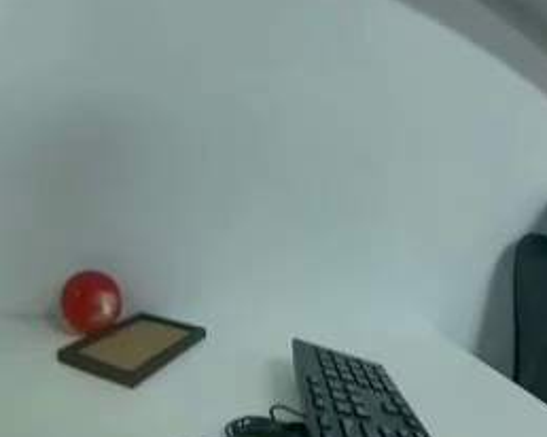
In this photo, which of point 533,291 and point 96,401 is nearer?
point 96,401

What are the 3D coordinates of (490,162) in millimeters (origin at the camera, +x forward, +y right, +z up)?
(576, 424, 142)

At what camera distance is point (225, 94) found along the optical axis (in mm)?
498

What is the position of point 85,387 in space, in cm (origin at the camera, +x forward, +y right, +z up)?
(31.0, -21.3, -16.1)

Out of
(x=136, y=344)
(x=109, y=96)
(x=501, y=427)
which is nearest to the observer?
(x=501, y=427)

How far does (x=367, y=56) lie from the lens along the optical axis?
52.5cm

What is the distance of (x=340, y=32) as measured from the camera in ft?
1.694

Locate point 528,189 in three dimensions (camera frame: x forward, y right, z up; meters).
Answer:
(0.597, 0.557, 0.105)

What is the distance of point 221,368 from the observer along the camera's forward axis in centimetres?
37.6

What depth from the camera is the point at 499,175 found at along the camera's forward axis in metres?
0.581

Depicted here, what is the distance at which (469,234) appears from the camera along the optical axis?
0.578 m

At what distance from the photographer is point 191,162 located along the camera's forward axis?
1.632 feet

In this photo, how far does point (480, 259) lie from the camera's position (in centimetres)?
58.8

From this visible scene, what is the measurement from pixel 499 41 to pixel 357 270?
22.17 inches

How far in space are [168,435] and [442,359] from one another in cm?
42.7

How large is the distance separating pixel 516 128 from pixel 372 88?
1.126ft

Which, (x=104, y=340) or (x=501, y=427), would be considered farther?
(x=104, y=340)

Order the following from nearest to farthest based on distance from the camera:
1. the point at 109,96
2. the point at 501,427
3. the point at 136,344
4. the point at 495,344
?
the point at 501,427 < the point at 136,344 < the point at 109,96 < the point at 495,344

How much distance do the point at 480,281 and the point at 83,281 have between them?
2.377 feet

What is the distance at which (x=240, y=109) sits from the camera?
50.3 cm

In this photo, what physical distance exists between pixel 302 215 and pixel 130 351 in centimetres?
31.4

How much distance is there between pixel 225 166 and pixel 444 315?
0.504m

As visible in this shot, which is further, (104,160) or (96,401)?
(104,160)
